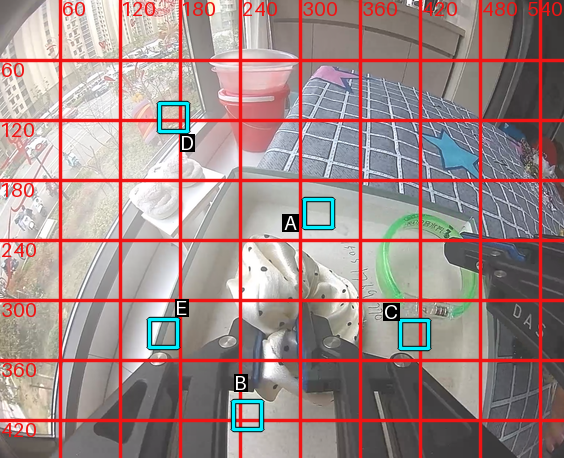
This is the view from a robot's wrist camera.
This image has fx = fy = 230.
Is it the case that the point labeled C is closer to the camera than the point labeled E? No
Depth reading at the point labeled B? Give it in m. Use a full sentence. The camera is separated from the point labeled B by 0.102 m.
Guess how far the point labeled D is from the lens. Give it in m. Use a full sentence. Along the camera's viewing axis, the point labeled D is 0.849 m out.
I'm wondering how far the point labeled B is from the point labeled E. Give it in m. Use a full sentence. The vector from the point labeled E to the point labeled B has a length of 0.071 m.
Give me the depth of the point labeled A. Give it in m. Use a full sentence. The distance between the camera and the point labeled A comes out to 0.186 m.
